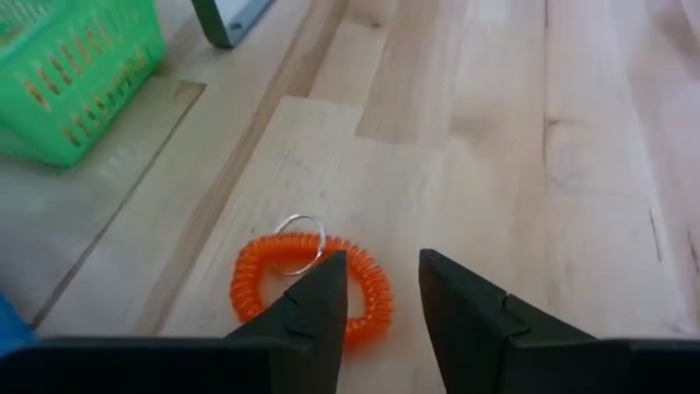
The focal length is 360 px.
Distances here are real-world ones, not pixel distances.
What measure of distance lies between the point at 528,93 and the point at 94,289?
0.21 meters

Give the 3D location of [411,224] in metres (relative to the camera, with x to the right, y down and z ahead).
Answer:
(0.024, 0.010, 0.143)

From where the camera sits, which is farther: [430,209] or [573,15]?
[573,15]

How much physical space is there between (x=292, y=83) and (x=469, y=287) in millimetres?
151

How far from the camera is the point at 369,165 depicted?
0.16 metres

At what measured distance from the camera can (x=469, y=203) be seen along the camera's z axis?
14.8 centimetres

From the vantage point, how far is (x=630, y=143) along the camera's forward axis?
0.17 metres

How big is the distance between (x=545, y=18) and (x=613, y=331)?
0.633 feet

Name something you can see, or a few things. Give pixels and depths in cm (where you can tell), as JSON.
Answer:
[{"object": "orange coiled band", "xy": [375, 291]}, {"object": "desk", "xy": [525, 164], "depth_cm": 15.9}]

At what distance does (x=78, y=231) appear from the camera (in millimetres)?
143

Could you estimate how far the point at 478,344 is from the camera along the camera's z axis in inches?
2.69

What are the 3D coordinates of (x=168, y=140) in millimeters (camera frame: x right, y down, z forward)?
(-89, -29, 170)

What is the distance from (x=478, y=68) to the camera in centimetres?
19.6

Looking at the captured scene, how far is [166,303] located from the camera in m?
0.13

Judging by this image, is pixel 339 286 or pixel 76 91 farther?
pixel 76 91

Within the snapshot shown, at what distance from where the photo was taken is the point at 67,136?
0.15 metres

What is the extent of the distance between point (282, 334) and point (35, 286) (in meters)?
0.13

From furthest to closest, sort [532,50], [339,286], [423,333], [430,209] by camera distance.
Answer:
1. [532,50]
2. [430,209]
3. [423,333]
4. [339,286]
